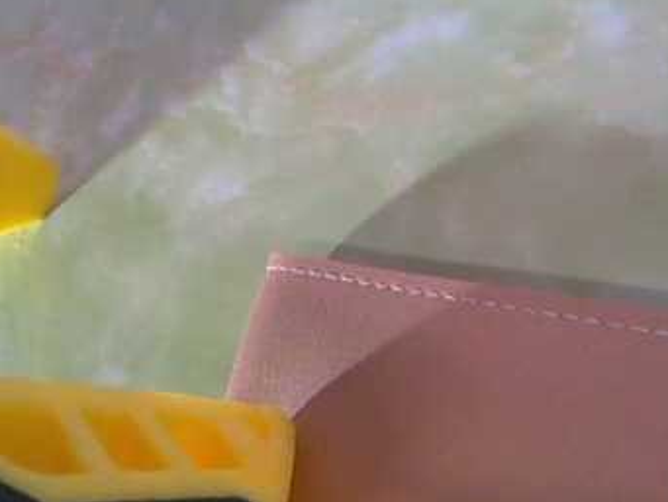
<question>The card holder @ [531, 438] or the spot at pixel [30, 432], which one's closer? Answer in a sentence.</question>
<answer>Out of the spot at pixel [30, 432] and the card holder @ [531, 438], closest to the camera is the spot at pixel [30, 432].</answer>
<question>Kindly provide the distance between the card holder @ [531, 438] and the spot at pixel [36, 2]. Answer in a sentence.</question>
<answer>The real-world distance between the card holder @ [531, 438] and the spot at pixel [36, 2] is approximately 18.1 centimeters.</answer>
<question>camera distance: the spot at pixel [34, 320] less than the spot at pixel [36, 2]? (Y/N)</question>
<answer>Y</answer>
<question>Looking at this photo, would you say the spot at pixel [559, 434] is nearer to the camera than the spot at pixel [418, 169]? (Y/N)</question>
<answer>Y</answer>
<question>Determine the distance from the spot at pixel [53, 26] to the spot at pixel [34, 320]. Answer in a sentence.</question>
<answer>The spot at pixel [53, 26] and the spot at pixel [34, 320] are 8.2 centimeters apart.</answer>
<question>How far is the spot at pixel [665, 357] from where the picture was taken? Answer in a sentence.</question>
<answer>Seen from the camera, the spot at pixel [665, 357] lies at a depth of 9.7 centimeters.</answer>
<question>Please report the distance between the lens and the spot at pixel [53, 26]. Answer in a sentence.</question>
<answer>The distance from the camera to the spot at pixel [53, 26] is 20.7 centimeters.</answer>
